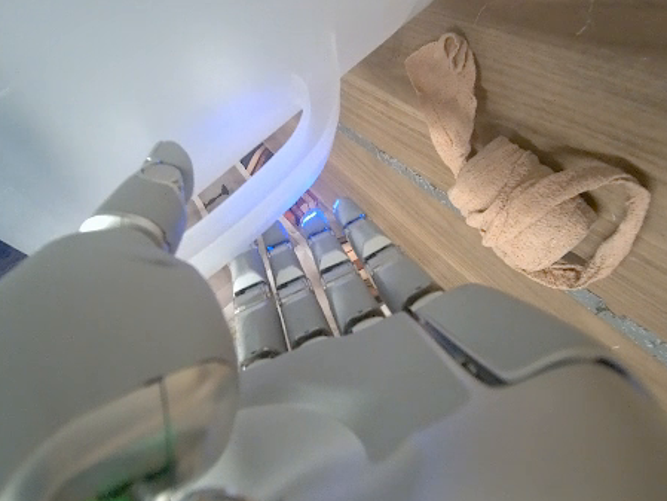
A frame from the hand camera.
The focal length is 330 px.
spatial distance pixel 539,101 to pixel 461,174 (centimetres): 5.5
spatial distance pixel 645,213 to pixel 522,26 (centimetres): 11.4
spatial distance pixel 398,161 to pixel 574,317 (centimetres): 21.1
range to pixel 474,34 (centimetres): 22.3
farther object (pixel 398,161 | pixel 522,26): pixel 398,161
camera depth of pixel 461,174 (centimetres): 23.7
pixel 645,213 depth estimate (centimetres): 19.3
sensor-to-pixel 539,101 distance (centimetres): 21.4
